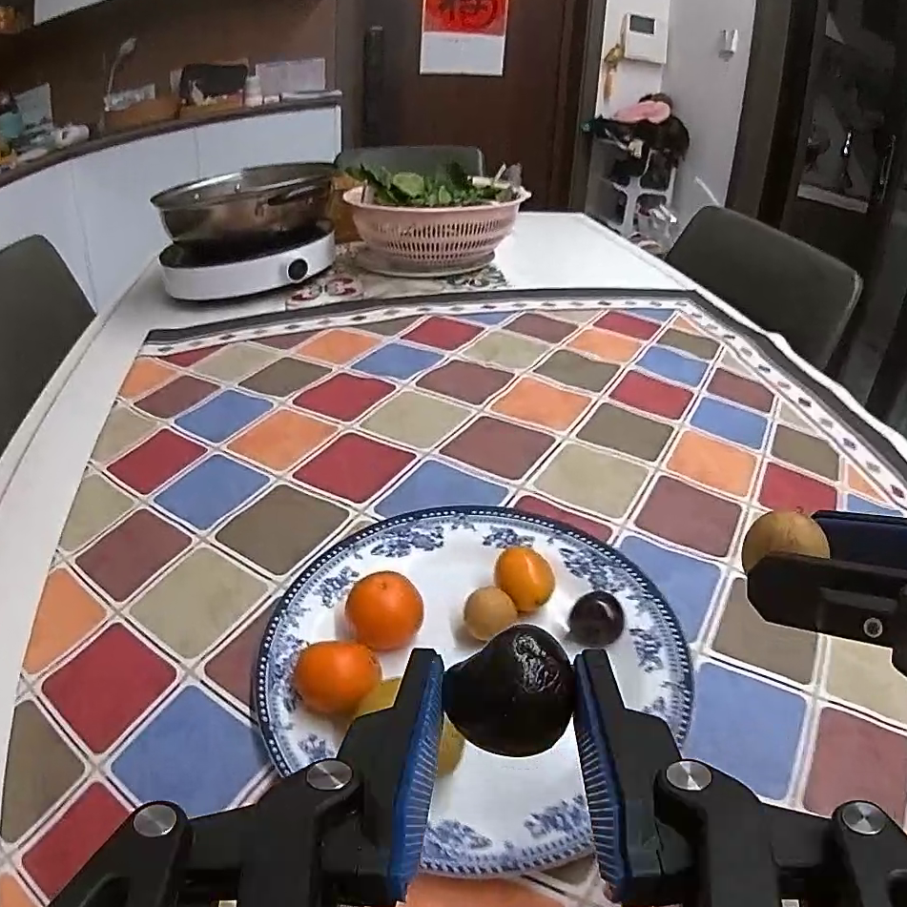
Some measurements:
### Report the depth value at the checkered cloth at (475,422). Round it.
approx. 47 cm

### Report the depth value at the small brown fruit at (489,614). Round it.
approx. 29 cm

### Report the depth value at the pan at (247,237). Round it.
approx. 62 cm

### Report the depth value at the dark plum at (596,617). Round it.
approx. 30 cm

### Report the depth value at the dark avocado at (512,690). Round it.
approx. 11 cm

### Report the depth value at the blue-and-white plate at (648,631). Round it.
approx. 30 cm

